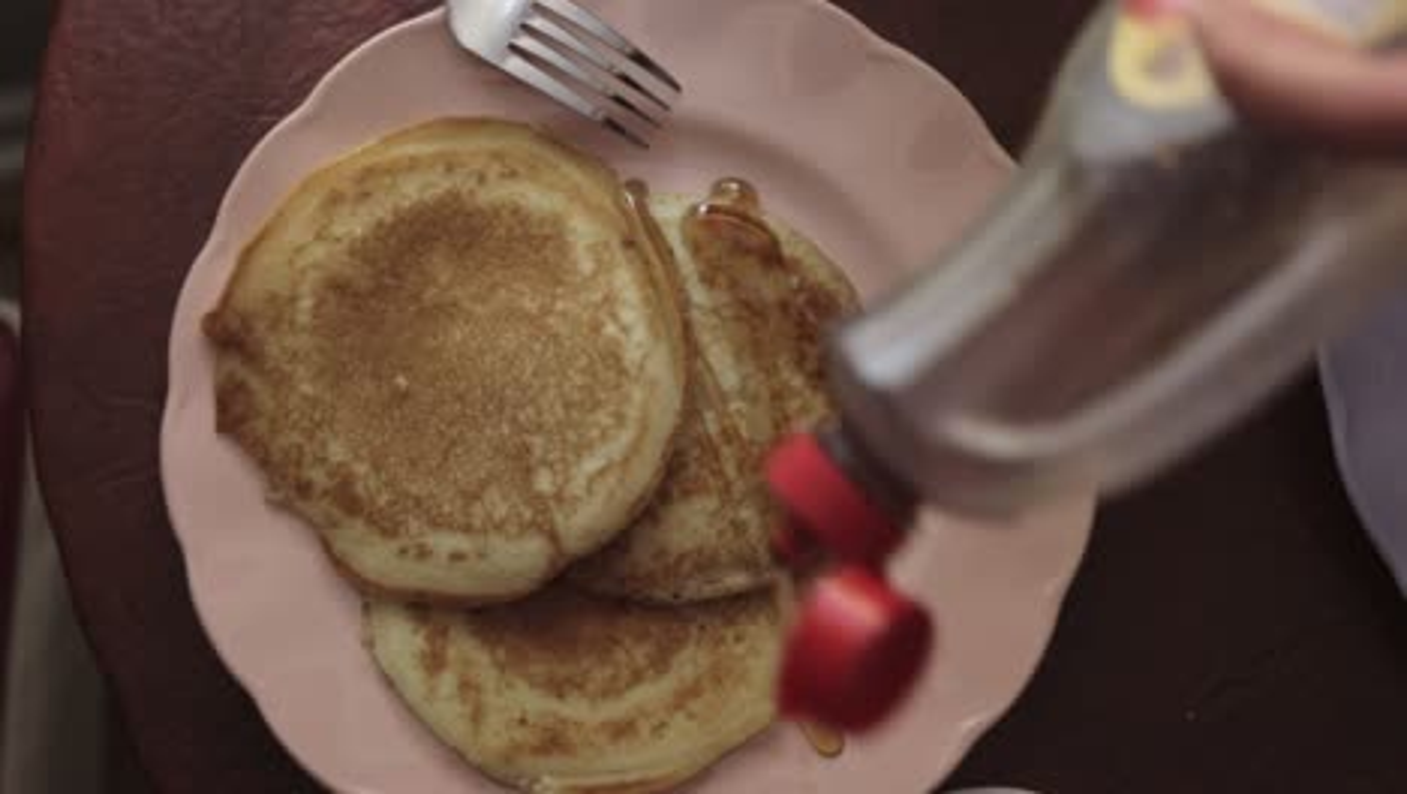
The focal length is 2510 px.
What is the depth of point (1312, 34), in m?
0.456
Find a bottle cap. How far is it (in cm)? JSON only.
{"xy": [852, 651], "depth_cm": 47.4}
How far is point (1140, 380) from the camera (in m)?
0.478
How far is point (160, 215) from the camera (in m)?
0.676
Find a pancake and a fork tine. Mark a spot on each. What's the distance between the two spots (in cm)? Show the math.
Pancake: pixel (452, 362), depth ≈ 66.3 cm
Fork tine: pixel (590, 70), depth ≈ 67.2 cm
Difference in the image plane ≈ 8.6 cm
Depth difference = 67.2 - 66.3 = 0.9 cm
Distance = sqrt(difference in the image plane^2 + depth difference^2) = sqrt(8.6^2 + 0.9^2) = 8.6 cm
